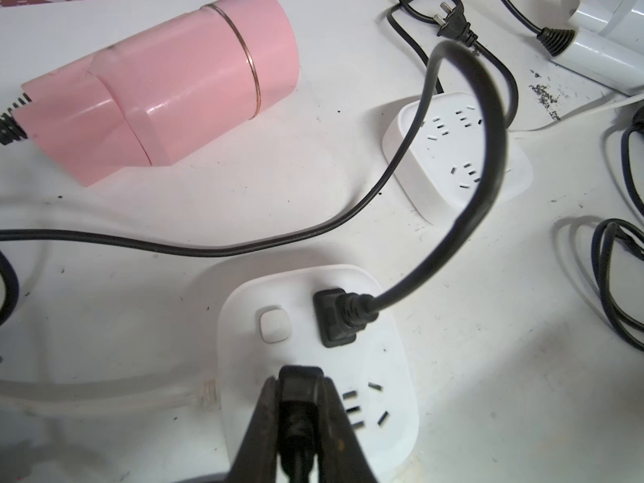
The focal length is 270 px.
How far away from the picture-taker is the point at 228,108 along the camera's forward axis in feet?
0.543

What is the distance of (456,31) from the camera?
30.7cm

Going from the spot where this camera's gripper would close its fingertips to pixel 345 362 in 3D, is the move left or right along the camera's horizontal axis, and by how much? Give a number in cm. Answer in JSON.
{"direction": "right", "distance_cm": 2.0}

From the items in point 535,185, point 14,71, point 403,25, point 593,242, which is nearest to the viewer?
point 14,71

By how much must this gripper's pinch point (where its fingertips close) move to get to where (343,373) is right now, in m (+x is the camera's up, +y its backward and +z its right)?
(-0.014, -0.045, 0.019)

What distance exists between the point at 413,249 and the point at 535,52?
1.046ft

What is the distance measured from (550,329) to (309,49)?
0.297 m

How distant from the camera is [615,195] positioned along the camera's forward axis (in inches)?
11.39

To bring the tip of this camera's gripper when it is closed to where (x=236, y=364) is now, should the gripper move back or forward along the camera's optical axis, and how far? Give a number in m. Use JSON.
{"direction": "forward", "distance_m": 0.034}

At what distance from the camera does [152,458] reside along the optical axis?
0.432 feet

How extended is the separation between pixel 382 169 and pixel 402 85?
100 mm

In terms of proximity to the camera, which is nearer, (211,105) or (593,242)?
(211,105)

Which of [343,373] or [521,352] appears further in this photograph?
[521,352]

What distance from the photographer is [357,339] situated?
0.486ft

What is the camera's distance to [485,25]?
34.3 centimetres

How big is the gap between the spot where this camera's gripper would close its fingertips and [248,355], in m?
0.046

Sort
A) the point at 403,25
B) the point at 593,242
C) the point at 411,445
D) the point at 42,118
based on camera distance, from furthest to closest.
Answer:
the point at 403,25 → the point at 593,242 → the point at 411,445 → the point at 42,118

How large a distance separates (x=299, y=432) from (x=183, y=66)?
0.169 metres

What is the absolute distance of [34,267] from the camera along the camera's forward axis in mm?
142

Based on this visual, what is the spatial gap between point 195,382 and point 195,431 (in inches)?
0.88

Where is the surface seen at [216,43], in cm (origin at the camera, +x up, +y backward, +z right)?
(10.7, -14.9, -6.1)

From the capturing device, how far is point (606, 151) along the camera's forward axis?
311mm

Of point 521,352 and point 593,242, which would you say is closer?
point 521,352

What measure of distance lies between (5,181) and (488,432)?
337 mm

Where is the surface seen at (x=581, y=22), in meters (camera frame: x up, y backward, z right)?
(0.229, -0.326, 0.287)

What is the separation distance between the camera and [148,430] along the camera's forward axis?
0.442 feet

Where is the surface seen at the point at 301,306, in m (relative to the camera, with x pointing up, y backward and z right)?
(-0.033, -0.146, -0.012)
